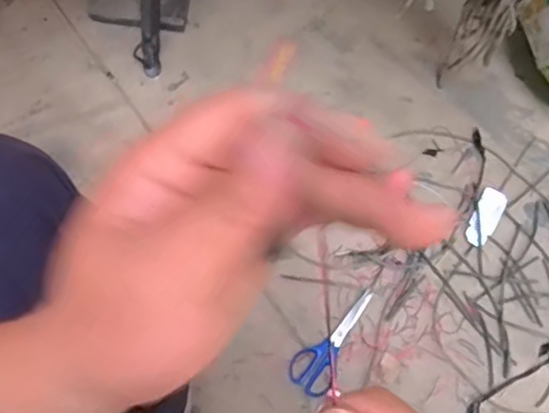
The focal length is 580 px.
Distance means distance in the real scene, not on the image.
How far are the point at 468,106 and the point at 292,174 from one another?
838 millimetres

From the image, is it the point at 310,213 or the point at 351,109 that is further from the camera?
the point at 351,109

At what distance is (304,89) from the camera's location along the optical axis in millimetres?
913

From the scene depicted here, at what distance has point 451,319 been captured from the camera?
0.844 meters

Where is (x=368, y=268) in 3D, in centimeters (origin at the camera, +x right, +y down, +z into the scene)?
(13.6, 9.1, 85.1)

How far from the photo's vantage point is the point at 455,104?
0.932m

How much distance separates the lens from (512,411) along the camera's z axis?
0.807 metres

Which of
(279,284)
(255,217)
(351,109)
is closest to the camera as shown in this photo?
(255,217)

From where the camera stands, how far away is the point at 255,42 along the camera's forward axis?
93.5 cm

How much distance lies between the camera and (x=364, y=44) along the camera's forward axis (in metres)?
0.950

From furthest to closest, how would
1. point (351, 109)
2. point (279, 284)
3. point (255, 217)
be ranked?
1. point (351, 109)
2. point (279, 284)
3. point (255, 217)

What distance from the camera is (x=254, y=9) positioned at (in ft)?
3.114

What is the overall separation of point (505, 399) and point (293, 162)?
0.770 m

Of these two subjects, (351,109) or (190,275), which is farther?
(351,109)

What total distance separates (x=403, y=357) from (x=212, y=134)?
72.2 cm

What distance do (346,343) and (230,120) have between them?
688mm

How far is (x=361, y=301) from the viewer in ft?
2.745

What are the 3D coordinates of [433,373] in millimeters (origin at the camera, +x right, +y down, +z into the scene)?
(221, 233, 818)

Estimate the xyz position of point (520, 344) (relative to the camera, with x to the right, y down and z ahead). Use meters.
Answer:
(0.346, 0.194, 0.834)

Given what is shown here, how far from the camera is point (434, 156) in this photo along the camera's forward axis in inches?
35.43

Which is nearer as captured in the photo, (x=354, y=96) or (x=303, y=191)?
(x=303, y=191)

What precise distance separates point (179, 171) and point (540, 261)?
32.13 inches

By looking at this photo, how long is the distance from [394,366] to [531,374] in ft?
0.615
